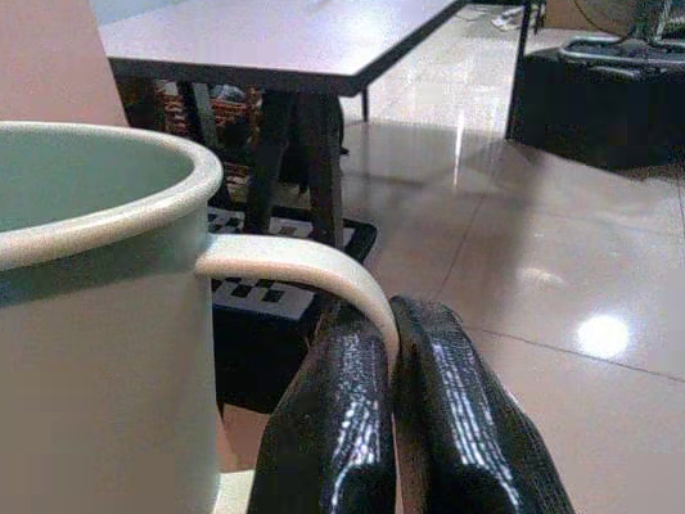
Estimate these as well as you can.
Q1. Is the spot at pixel (x=257, y=485) out past 30 mm from the camera?
A1. yes

Q2. Report the depth difference of the spot at pixel (x=63, y=76) with respect to the spot at pixel (x=73, y=306). Reply in plain English.
A2. The offset in depth of the spot at pixel (x=63, y=76) relative to the spot at pixel (x=73, y=306) is 285 mm.

Q3. Quick one: depth of the spot at pixel (x=181, y=234)? Reply in plain English.
A3. In camera coordinates, the spot at pixel (x=181, y=234) has a depth of 87 mm.

